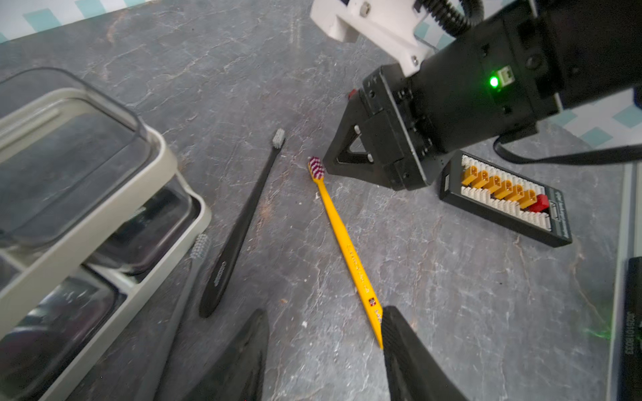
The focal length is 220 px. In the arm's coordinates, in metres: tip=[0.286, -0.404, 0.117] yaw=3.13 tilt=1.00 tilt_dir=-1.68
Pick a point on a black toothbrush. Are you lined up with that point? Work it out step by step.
Black toothbrush: at (221, 272)
Spot straight below the gripper: (306, 326)
Gap right in the image ≈ -0.073 m
Gap up in the image ≈ 0.038 m
Image right, in the arm's axes = (cos(yaw), sin(yaw)) = (cos(3.13), sin(3.13)) = (-1.000, 0.012)
Image up, in the arm's axes = (-sin(yaw), cos(yaw)) = (-0.012, -1.000)
Move = gap right · image right + gap up · image up = -0.073 · (-1.000, 0.012) + 0.038 · (-0.012, -1.000) = (0.073, -0.039) m
Target = tip + move = (0.286, -0.404) + (0.073, -0.039) = (0.359, -0.443) m
Length of the move = √(0.073² + (-0.039)²) = 0.083 m
Lined up (within 0.02 m)? 0.083 ≥ 0.02, so no
